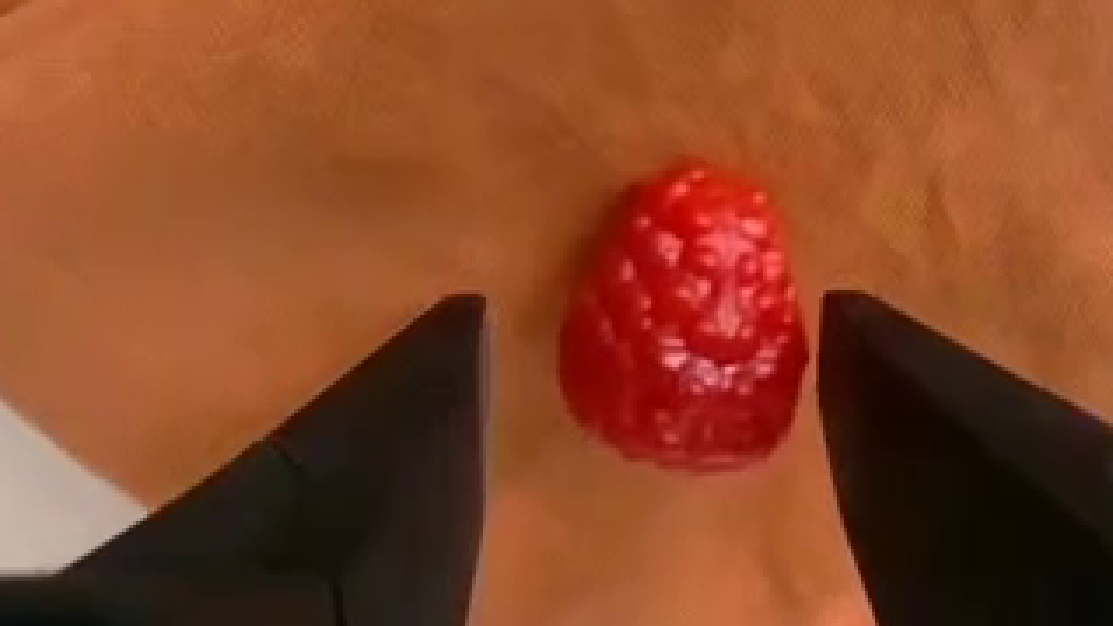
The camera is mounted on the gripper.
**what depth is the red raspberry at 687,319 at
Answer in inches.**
3.8 inches

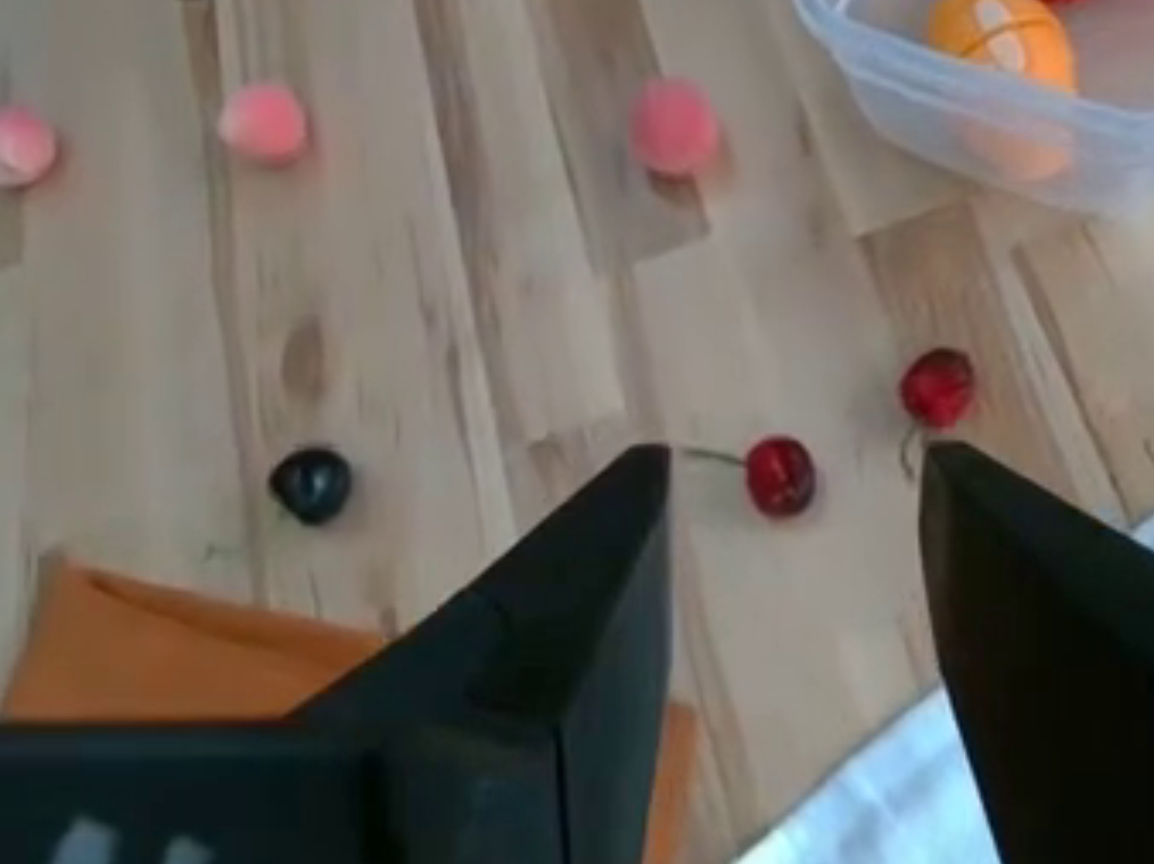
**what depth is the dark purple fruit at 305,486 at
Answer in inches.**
14.0 inches

